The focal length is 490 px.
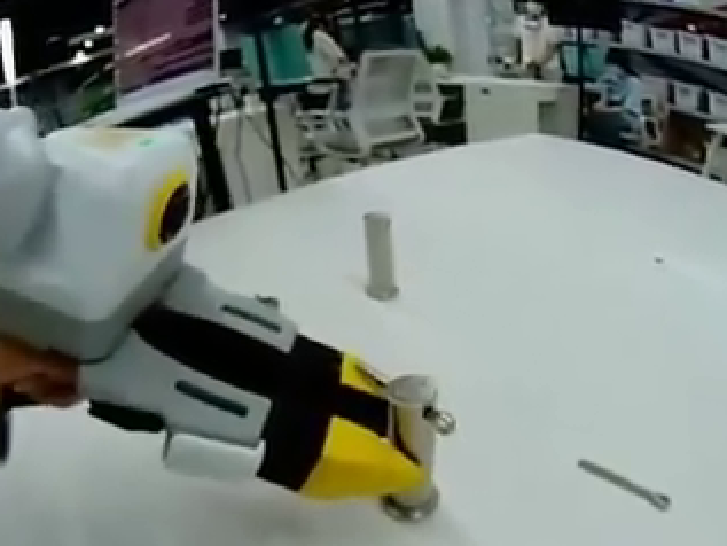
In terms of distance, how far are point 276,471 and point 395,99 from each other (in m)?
2.594

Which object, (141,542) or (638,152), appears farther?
(638,152)

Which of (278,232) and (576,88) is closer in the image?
(278,232)

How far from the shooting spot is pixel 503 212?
1.830 feet

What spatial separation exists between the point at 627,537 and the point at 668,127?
4586 millimetres

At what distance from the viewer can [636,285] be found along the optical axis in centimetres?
38.4

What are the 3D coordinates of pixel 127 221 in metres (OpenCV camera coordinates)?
(-0.067, -0.018, 0.130)

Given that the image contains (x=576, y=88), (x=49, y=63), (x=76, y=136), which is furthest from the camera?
(x=49, y=63)

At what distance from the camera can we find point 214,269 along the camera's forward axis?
465 millimetres

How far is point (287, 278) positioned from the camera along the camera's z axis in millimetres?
427

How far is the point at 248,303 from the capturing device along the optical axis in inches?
8.06

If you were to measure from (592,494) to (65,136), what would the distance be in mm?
258

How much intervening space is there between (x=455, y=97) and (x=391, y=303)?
358.0 cm

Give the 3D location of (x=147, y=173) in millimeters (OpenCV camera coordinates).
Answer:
(-62, -32, 133)

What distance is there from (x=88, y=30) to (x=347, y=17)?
121.37 inches

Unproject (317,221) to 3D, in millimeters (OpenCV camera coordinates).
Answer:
(-51, -61, 564)

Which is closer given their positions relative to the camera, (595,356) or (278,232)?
(595,356)

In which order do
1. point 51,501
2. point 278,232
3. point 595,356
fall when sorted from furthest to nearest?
point 278,232
point 595,356
point 51,501

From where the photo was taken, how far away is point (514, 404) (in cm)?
25.6

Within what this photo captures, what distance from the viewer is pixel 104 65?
15.482 feet

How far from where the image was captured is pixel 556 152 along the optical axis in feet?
2.962

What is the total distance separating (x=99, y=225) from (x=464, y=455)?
0.191 metres

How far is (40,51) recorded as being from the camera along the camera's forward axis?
168.72 inches
